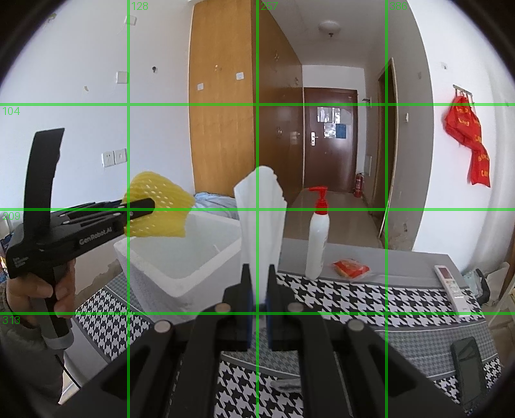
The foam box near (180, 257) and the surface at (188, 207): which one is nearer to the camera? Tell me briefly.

The surface at (188, 207) is in front.

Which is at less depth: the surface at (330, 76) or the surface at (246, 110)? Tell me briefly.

The surface at (246, 110), by the look of it.

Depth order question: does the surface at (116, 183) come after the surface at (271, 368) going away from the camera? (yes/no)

yes

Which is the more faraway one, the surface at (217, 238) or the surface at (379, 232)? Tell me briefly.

The surface at (379, 232), it's more distant.

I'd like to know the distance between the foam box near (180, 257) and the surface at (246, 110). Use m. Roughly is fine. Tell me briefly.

Close to 1.27 metres.

